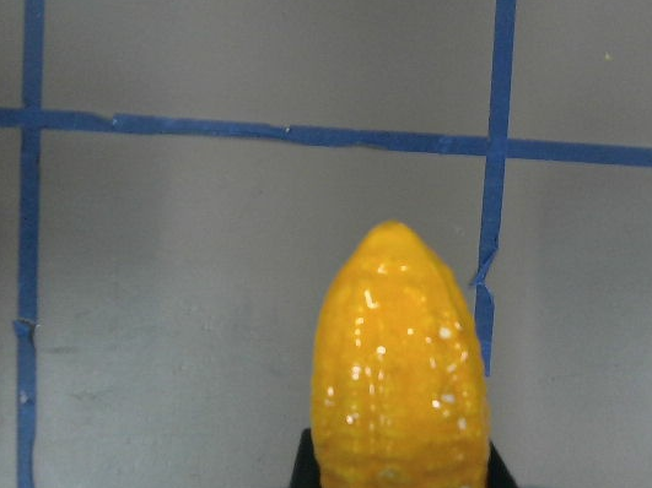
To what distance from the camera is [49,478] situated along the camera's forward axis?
0.351m

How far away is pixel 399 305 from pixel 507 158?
0.766ft

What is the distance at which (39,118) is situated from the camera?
0.341 m

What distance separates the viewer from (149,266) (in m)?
0.346

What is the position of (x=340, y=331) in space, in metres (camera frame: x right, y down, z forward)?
(0.003, 0.020, 0.129)

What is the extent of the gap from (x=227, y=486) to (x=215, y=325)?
99mm

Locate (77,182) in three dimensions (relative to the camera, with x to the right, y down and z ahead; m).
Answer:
(-0.146, -0.037, 0.344)

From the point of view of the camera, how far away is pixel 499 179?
0.333 metres

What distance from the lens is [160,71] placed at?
1.109 feet

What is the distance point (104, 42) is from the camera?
1.110 ft

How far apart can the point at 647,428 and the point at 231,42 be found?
0.340 meters

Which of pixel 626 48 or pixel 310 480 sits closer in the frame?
pixel 310 480

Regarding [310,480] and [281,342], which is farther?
[281,342]

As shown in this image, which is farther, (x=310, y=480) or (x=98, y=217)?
(x=98, y=217)

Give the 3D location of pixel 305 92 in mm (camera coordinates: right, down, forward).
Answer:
(-12, -89, 337)

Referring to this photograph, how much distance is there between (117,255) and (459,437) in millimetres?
276

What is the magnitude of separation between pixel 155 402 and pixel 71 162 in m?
0.152

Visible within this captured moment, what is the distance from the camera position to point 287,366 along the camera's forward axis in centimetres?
34.4

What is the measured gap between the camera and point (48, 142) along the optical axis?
34.2cm

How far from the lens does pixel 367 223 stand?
0.336m

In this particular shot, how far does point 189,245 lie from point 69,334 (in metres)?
0.090
